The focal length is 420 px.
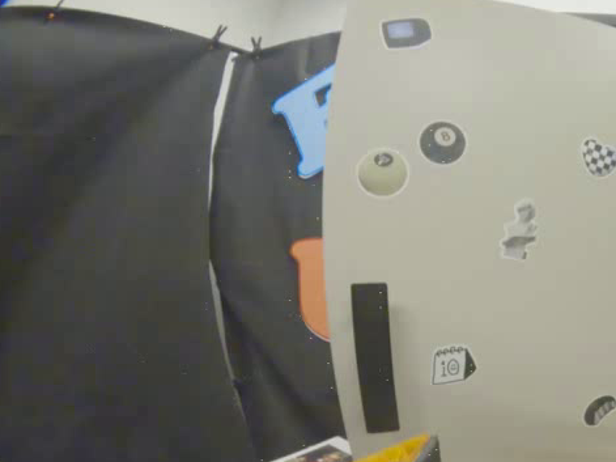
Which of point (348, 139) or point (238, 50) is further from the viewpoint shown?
point (238, 50)

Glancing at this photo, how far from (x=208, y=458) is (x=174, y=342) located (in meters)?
0.372

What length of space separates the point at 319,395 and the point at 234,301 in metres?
0.358

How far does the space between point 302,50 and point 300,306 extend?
831mm

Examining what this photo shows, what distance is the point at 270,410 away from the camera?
3.625 ft

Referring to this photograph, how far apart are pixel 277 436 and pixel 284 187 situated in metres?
0.776

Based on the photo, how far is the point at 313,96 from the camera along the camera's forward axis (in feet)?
3.710

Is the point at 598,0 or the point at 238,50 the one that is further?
the point at 238,50

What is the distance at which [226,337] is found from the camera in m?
1.166

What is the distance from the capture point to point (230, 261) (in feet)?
3.760

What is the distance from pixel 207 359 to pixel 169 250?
0.335 meters

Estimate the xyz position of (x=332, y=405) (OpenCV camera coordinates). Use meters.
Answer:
(0.028, 0.492, 0.997)

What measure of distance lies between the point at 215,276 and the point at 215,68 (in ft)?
2.277

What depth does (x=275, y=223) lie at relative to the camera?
3.716 ft

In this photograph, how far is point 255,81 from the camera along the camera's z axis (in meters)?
1.224

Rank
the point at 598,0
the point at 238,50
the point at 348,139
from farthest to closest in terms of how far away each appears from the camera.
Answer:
the point at 238,50
the point at 598,0
the point at 348,139

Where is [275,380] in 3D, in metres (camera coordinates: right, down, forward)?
(-0.121, 0.442, 1.094)

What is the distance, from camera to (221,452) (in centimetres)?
104.6

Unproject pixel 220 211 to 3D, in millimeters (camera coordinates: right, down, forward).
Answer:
(-256, -65, 1172)

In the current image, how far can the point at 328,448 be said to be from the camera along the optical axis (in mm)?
837

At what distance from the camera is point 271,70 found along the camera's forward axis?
1211 mm

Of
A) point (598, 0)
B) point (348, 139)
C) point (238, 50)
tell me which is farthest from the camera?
point (238, 50)
